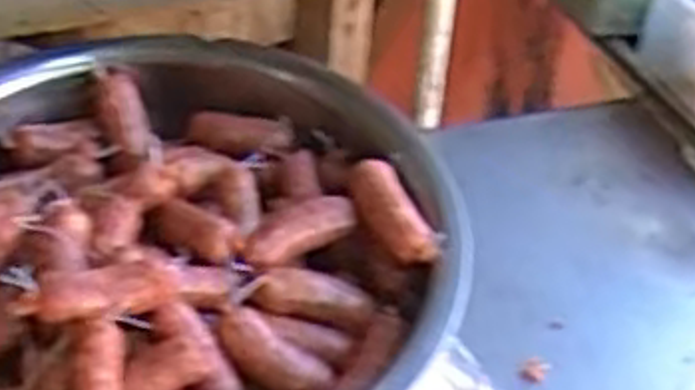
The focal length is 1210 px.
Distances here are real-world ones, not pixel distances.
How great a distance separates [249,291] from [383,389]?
0.346ft

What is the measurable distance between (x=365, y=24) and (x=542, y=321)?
317mm

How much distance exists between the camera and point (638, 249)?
2.978ft

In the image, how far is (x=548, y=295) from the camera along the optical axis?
86.4cm

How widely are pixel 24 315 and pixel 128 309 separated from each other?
0.187 feet

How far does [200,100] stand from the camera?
2.865 ft

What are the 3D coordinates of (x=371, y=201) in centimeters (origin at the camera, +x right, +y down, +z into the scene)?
(1.5, 0.4, 74.1)

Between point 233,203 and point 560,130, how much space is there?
1.172 feet

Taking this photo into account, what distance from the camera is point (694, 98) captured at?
94.1cm

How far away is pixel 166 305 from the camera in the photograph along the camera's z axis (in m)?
0.668

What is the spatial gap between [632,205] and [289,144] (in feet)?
0.928

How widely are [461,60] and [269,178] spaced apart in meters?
0.859

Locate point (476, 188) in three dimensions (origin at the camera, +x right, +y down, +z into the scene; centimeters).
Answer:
(10.0, -0.6, 93.5)

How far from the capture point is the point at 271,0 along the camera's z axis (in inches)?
37.67

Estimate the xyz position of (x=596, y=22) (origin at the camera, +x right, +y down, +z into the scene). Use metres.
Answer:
(0.209, -0.145, 1.009)

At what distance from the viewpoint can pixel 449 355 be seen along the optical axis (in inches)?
26.62

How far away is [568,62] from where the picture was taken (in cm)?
177.8

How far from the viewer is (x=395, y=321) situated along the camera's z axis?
72.1 cm
